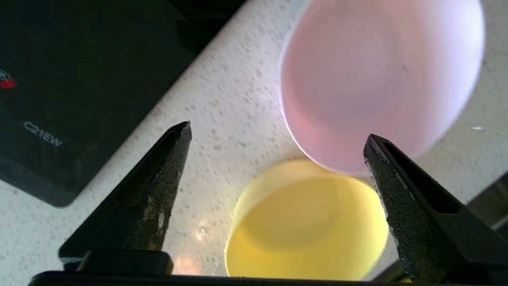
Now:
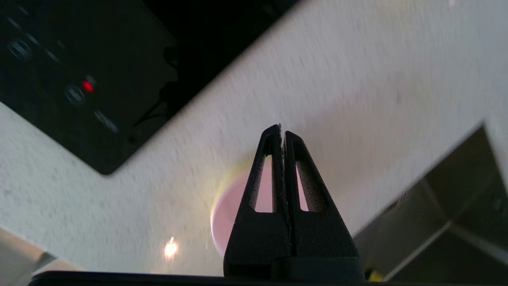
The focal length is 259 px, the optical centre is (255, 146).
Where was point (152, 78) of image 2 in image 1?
[97, 65]
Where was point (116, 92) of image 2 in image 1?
[46, 91]
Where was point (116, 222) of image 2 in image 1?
hidden
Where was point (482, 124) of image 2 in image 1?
out of view
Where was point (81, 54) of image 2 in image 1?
out of view
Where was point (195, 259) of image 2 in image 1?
out of view
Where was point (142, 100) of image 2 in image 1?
[89, 100]
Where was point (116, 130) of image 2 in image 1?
[60, 146]
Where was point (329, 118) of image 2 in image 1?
[371, 100]
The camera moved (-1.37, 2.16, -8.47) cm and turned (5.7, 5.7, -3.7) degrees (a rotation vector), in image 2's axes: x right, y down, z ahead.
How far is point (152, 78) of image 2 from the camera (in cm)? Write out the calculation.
Same point in image 1: (97, 65)
Lens distortion: small
With the camera's turn undone = (97, 65) rotated by (-5.7, -5.7, 3.7) degrees = (70, 77)
Shift in x = 70 - 152 = -82 px
Pixels from centre = 70 - 255 = -185 px
Depth = (focal length × move right - pixels from centre × move ahead) / shift = (259 × (-1.37) - (-185) × (-8.47)) / (-82) = (-354.83 - 1566.95) / (-82) = -1921.78 / (-82) = 23.4 cm
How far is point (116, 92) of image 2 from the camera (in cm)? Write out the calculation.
Same point in image 1: (46, 91)
Lens distortion: small
With the camera's turn undone = (46, 91) rotated by (-5.7, -5.7, 3.7) degrees = (8, 99)
Shift in x = 8 - 116 = -108 px
Pixels from centre = 8 - 255 = -247 px
Depth = (focal length × move right - pixels from centre × move ahead) / shift = (259 × (-1.37) - (-247) × (-8.47)) / (-108) = (-354.83 - 2092.09) / (-108) = -2446.92 / (-108) = 22.7 cm
